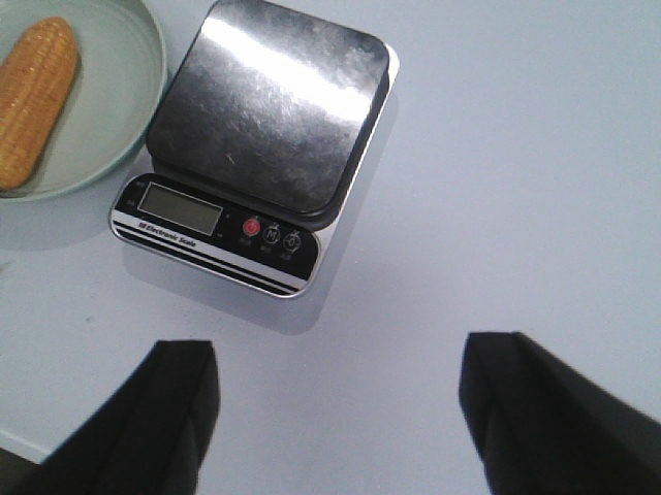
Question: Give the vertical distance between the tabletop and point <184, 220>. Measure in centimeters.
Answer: 2.5

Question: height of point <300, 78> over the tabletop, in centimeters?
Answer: 3.9

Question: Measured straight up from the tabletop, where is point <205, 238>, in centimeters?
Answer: 2.4

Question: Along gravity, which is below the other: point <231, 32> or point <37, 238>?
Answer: point <37, 238>

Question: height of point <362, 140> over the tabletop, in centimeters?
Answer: 3.5

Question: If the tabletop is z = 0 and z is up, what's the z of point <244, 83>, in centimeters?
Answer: 3.9

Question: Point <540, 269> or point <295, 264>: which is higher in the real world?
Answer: point <295, 264>

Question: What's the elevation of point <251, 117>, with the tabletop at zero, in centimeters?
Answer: 3.9

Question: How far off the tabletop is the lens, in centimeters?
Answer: 34.8

